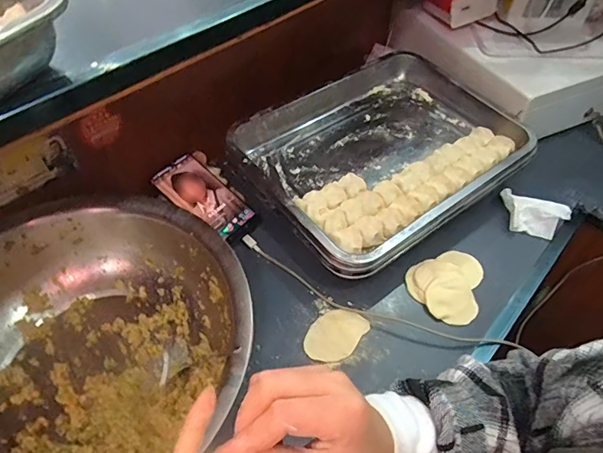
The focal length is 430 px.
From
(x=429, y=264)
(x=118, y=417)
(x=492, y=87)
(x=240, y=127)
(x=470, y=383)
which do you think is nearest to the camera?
(x=470, y=383)

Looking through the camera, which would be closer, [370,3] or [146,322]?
[146,322]

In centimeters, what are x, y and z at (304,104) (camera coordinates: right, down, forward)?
(0.6, -20.6, 73.1)

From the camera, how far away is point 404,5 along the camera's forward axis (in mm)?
788

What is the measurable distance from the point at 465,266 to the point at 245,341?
12.43 inches

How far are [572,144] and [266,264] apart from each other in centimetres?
57.4

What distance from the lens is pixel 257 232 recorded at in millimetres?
591

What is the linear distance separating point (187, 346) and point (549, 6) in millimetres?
766

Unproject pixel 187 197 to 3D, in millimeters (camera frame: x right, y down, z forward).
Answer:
(-159, -40, 599)

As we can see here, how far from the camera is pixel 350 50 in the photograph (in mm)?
830

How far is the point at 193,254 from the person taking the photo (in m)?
0.488

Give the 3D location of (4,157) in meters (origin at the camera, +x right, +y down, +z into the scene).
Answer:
(-0.310, -0.072, 0.450)

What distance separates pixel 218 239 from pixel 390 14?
0.594 metres

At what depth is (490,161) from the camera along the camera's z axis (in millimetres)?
635

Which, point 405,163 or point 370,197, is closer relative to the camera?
point 370,197

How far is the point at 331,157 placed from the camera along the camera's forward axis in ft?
2.143

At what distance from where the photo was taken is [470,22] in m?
0.733

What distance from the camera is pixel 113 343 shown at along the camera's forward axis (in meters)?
0.489

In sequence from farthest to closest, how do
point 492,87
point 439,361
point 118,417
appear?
point 492,87, point 439,361, point 118,417

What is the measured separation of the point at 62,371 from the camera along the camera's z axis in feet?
1.544

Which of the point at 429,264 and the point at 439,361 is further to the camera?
the point at 429,264

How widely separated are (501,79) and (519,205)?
208 mm

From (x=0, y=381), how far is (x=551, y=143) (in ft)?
2.806
